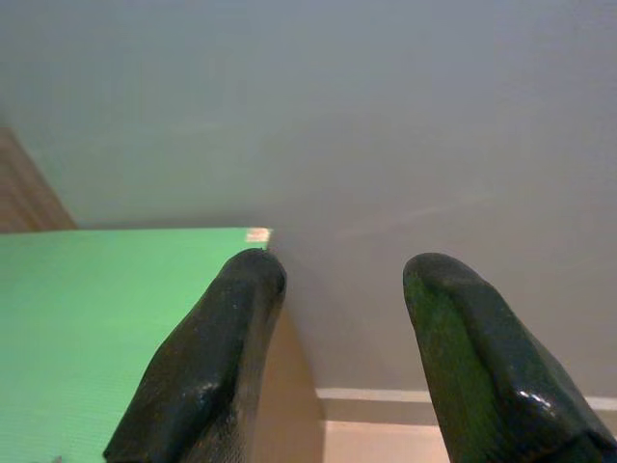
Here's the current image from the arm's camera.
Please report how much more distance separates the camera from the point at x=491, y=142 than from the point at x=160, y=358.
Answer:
approx. 30.4 cm
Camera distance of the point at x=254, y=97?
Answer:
approx. 37.3 cm
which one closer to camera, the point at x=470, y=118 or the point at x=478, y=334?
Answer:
the point at x=478, y=334
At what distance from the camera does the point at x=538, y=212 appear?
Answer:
approx. 40.9 cm
